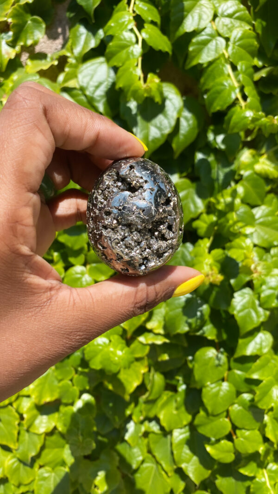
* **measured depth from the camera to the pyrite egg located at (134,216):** 20.5 centimetres.
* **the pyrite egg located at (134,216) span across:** 4.1 centimetres.
